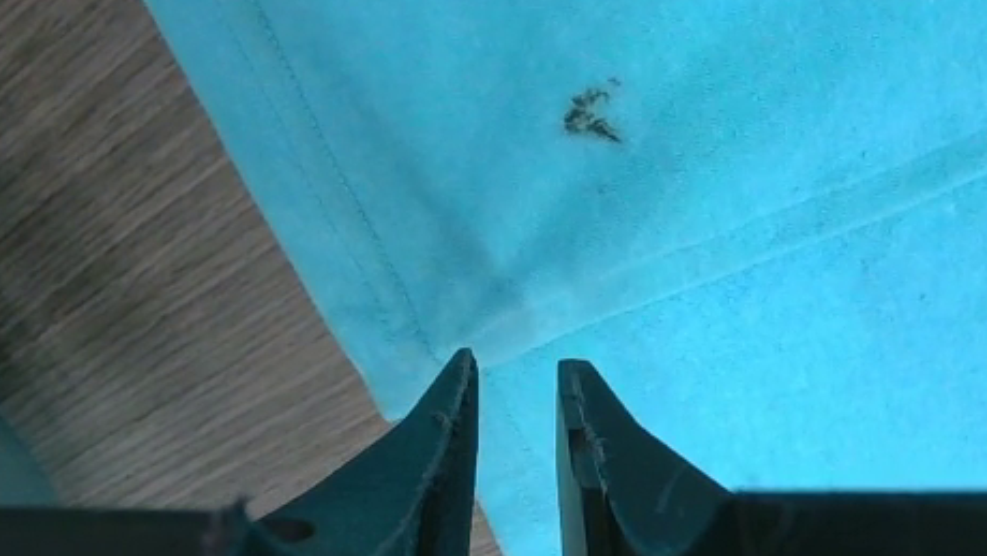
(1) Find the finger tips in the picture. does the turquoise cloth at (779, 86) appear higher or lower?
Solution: higher
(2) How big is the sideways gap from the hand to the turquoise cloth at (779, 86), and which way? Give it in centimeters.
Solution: right by 4.7
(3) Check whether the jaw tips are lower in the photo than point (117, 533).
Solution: no
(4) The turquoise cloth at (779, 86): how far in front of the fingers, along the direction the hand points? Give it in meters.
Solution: 0.040
